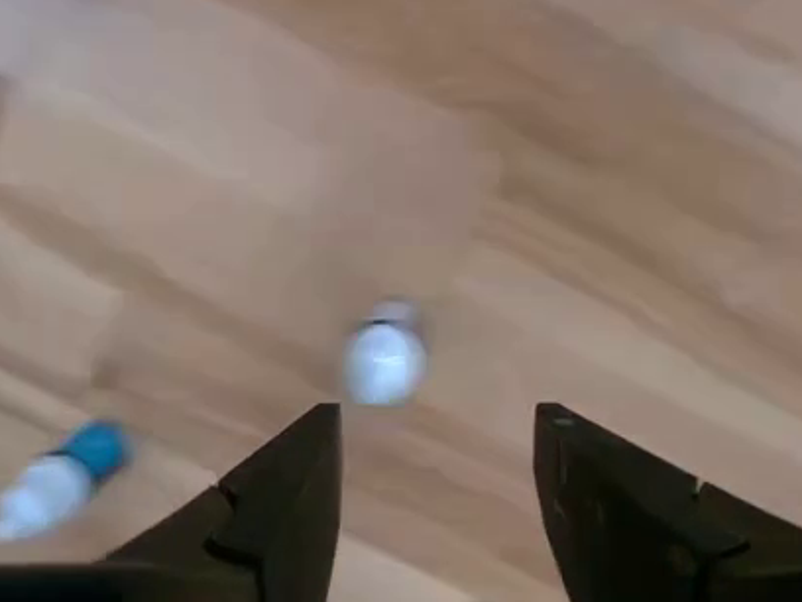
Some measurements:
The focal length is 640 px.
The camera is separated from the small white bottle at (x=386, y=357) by 14.9 cm.
